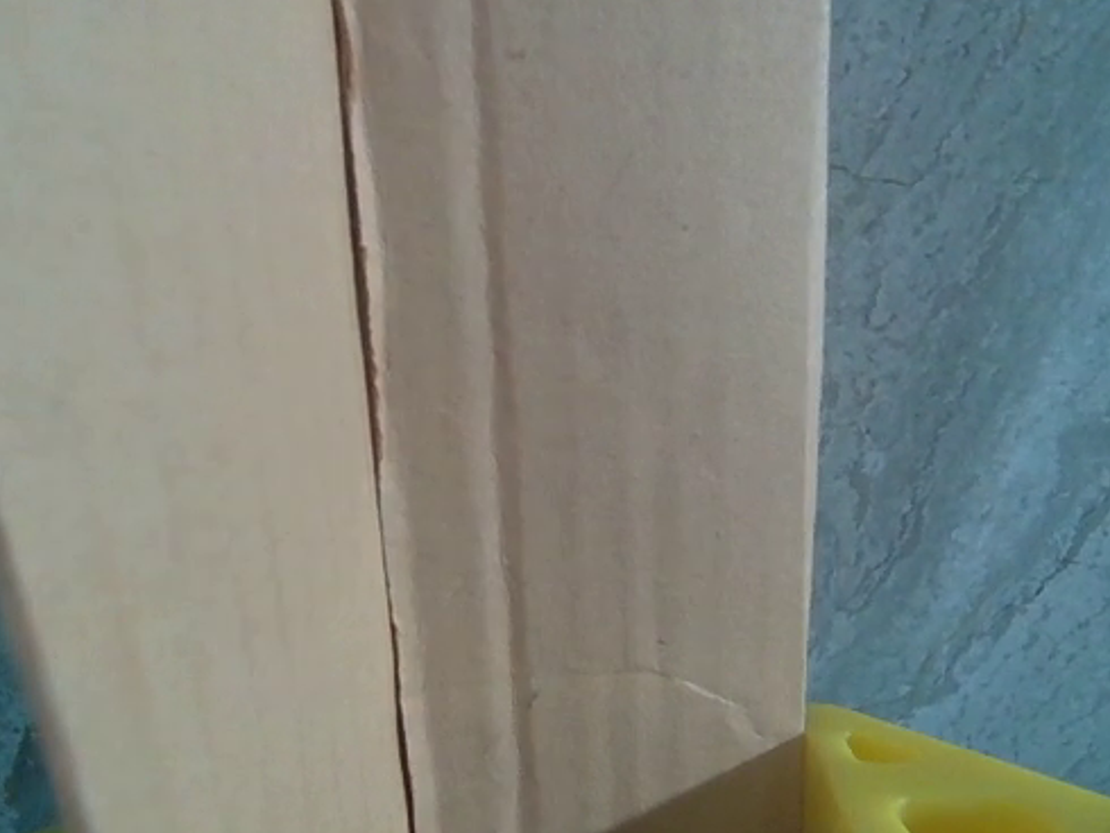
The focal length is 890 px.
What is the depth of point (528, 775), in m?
0.069
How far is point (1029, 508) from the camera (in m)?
0.175
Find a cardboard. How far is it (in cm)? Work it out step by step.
Pixel: (587, 89)
Edge pixels: (379, 422), (814, 422)
Span in the image = 814 - 379 = 435 px
True span: about 3.2 cm
Depth = focal length * true span / span in the image = 890 * 3.2 / 435 = 6.5 cm
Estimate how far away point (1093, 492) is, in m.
0.173
